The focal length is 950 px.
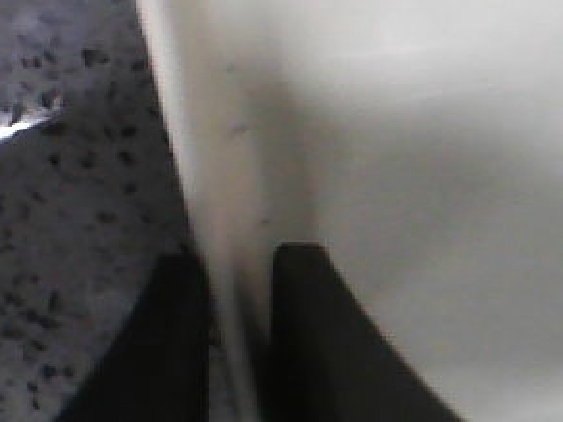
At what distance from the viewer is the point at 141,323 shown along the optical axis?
98 millimetres

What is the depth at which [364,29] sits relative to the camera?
11.9 cm

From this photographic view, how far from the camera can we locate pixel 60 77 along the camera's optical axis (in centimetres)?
11.8

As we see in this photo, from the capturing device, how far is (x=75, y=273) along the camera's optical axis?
4.98 inches

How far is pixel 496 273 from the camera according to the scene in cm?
13.1

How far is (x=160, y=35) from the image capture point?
0.384 feet

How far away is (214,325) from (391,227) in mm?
38

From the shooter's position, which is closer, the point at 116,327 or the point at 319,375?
the point at 319,375

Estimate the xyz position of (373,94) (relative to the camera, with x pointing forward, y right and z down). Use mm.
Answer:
(122, 12, -15)

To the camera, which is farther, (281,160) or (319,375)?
(281,160)

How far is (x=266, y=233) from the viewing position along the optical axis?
0.415ft

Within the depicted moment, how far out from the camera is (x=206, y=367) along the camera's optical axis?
91 mm

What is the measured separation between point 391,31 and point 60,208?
48 mm

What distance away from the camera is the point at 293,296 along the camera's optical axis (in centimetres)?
10.4

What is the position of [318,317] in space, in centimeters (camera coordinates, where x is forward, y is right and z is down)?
(10.0, 0.4, 1.1)

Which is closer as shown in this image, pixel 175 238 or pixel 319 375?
pixel 319 375

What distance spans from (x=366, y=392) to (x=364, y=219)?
43 millimetres

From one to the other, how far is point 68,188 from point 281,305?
3.6cm

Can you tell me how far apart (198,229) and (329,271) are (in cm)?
2.2

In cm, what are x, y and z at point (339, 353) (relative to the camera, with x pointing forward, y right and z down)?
(9.3, 0.5, 1.3)

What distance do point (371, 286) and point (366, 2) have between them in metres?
0.038
